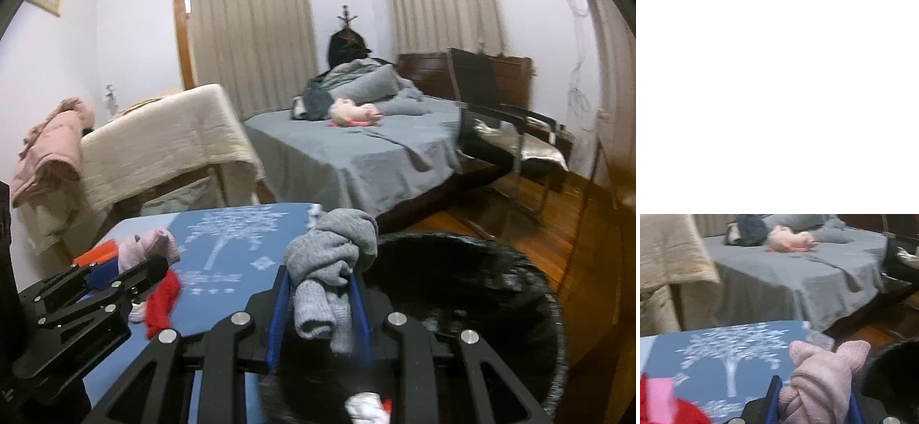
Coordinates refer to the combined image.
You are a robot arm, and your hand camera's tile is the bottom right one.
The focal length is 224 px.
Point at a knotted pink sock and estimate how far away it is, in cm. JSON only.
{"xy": [819, 399], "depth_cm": 9.2}
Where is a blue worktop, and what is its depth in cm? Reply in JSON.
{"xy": [726, 367], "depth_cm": 33.6}
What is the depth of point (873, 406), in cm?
9.0
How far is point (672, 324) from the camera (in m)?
1.392
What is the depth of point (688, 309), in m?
0.689
